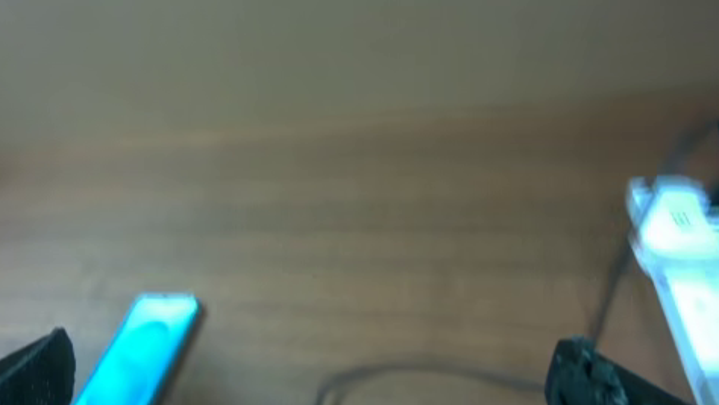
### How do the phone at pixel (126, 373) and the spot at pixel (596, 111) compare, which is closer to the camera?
the phone at pixel (126, 373)

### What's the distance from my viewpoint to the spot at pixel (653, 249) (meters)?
~0.36 m

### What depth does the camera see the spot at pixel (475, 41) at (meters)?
~0.60 m

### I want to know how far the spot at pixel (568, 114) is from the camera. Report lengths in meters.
~0.59 m

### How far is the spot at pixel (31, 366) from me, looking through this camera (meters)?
~0.08 m

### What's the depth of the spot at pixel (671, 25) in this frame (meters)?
~0.56 m

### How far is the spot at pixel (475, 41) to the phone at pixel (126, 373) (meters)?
~0.51 m

